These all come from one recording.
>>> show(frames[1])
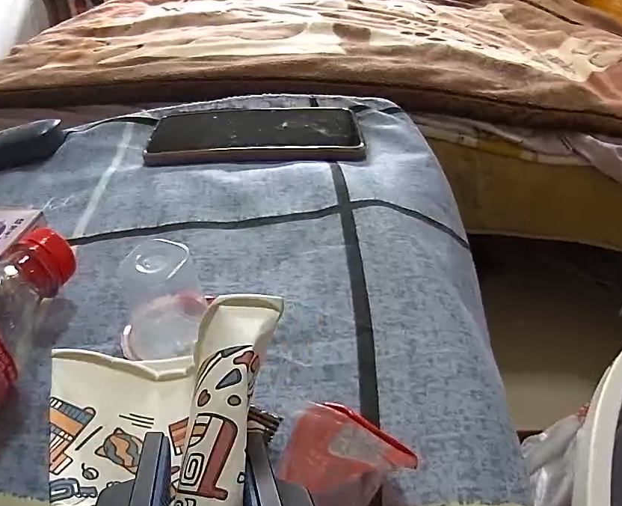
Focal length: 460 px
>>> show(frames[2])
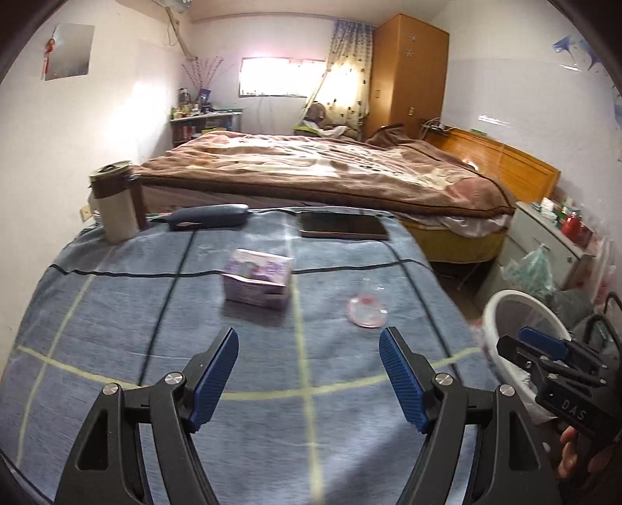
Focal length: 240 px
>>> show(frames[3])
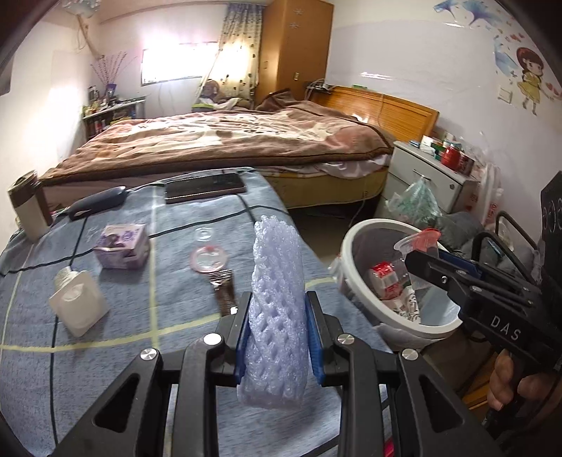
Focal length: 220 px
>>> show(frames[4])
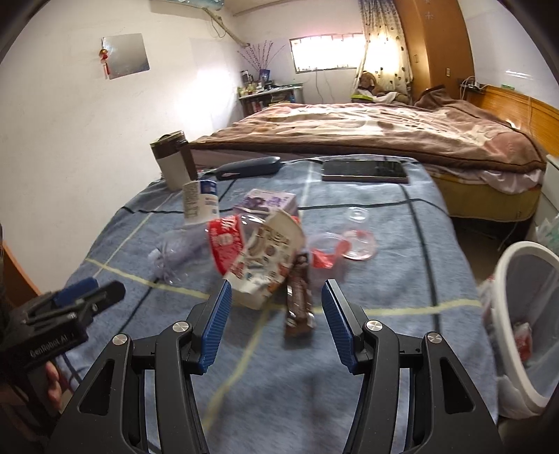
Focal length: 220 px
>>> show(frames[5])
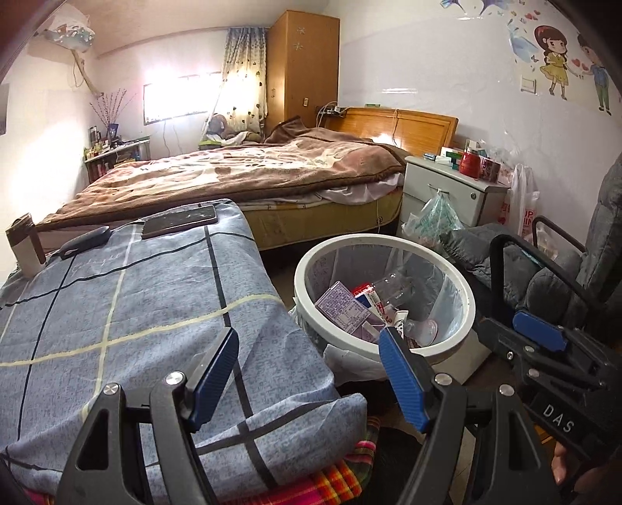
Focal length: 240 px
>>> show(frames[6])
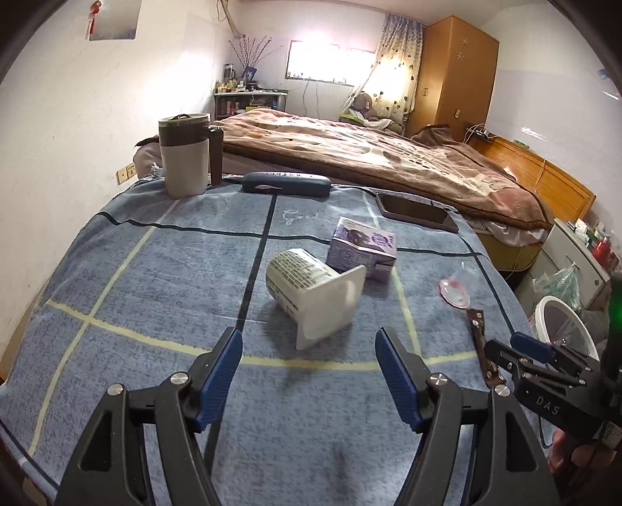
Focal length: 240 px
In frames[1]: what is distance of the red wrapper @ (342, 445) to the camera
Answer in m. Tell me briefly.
Approximately 0.119 m.

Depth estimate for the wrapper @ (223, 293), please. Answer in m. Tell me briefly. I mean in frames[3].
0.217 m from the camera.

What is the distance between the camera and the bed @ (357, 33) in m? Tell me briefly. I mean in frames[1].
It's about 0.940 m away.

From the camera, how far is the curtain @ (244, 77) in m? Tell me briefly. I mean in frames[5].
Depth: 2.032 m.

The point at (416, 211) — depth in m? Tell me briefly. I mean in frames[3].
That's 0.778 m.

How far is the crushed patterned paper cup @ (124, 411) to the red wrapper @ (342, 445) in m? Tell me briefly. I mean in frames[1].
Around 0.068 m.

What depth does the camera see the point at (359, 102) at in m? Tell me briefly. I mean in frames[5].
Around 1.693 m.

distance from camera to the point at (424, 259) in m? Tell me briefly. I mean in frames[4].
Maybe 0.182 m.

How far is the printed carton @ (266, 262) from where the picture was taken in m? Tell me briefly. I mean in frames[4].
Roughly 0.176 m from the viewpoint.

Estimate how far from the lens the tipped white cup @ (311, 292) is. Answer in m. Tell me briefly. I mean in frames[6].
Roughly 0.151 m.

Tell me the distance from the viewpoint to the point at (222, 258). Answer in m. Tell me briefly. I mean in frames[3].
Maybe 0.265 m.

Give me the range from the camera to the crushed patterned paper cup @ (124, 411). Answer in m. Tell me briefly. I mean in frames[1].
About 0.128 m from the camera.

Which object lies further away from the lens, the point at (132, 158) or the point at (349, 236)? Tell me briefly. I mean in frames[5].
The point at (132, 158).

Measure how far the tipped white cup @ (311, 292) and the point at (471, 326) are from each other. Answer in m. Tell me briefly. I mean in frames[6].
About 0.187 m.

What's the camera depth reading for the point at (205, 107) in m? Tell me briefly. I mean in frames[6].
1.816 m, roughly.

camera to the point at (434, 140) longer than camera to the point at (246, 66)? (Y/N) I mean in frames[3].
N.

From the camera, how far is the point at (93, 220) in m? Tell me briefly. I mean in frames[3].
The depth is 0.293 m.

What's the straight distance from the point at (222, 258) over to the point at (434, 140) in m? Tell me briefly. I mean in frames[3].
It's about 1.278 m.

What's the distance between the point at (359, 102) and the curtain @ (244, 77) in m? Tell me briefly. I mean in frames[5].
Just about 1.425 m.

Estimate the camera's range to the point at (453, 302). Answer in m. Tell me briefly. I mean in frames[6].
Its depth is about 0.236 m.

